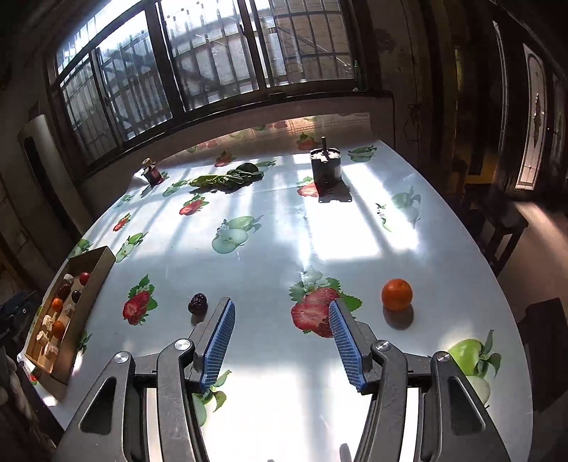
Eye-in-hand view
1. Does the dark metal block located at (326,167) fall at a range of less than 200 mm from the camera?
no
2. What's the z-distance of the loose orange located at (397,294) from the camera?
182 mm
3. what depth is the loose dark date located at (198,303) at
235 mm
